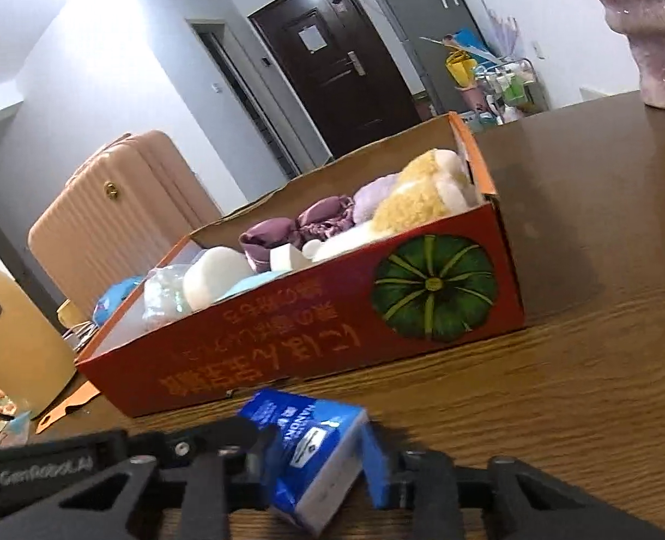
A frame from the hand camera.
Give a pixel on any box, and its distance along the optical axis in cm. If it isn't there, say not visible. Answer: (338, 321), 19.3 cm
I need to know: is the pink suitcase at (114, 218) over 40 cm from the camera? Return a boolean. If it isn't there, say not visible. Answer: True
